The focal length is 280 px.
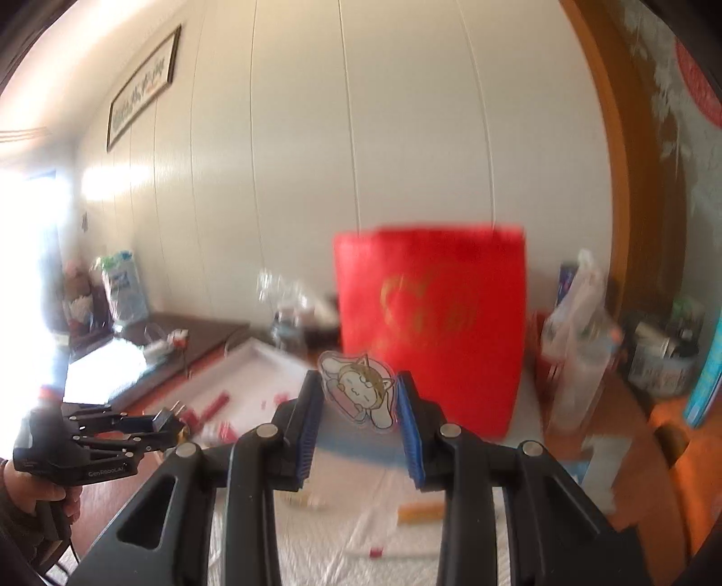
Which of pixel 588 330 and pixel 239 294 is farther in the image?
pixel 239 294

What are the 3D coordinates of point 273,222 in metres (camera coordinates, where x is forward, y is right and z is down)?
(0.907, -0.296, -0.289)

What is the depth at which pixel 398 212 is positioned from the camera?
74.8cm

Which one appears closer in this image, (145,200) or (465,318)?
(465,318)

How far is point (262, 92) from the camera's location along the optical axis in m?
0.745

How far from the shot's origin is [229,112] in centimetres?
81.6

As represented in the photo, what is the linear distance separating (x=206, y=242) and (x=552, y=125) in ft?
4.368

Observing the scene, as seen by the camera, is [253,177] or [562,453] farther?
[253,177]

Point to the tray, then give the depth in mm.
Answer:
(253, 356), 585 mm

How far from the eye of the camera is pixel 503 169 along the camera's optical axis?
601mm

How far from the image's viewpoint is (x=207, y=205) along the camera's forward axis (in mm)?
998

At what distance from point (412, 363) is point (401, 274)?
0.113 meters

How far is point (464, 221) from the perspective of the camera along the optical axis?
0.690 meters

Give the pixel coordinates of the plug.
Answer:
(165, 422)

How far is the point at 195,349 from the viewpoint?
883mm

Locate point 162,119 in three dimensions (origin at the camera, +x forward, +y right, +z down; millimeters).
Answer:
(947, -1042, -989)

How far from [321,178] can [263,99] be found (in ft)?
1.360

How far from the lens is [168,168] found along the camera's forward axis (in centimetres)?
102.8

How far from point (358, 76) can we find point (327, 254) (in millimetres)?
591
